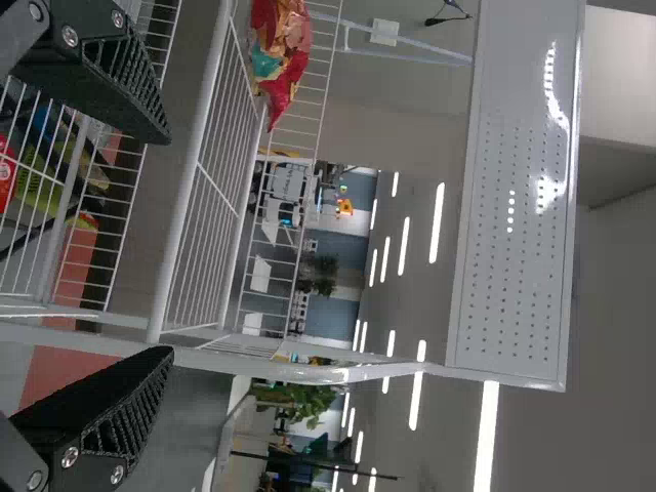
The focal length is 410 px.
How far off is point column 615, row 274 from the snack bag at column 279, row 51? Use m. Use a full sentence.
Answer:
In the real scene, the snack bag at column 279, row 51 and point column 615, row 274 are separated by 2.44 m, point to point.
In this picture, how far from the camera is the snack bag at column 279, row 51? Use m. Use a full sentence.
Answer:
The depth at the snack bag at column 279, row 51 is 0.47 m.
Quick one: depth of point column 131, row 278? Use m. Use a full sentence.
Answer:
The distance between the lens and point column 131, row 278 is 0.67 m.
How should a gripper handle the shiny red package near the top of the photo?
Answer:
Gently, without crushing it
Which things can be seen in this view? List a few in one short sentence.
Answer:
There are black gripper fingers, white wire racks, colourful packages, green plants and long ceiling lights.
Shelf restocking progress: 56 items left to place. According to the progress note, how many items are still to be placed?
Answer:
56 items
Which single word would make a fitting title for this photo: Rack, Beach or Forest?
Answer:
Rack
